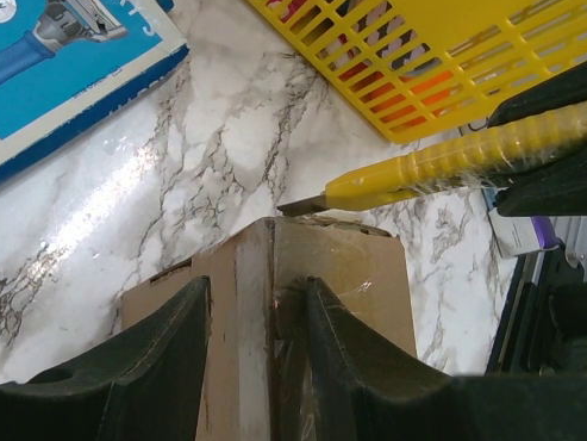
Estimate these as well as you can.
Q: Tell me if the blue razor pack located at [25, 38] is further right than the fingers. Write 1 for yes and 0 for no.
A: 0
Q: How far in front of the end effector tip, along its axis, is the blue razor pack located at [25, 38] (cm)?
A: Roughly 18.5 centimeters.
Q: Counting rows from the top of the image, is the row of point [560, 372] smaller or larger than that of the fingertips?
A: Larger.
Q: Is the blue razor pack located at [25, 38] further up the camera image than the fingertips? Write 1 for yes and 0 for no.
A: 1.
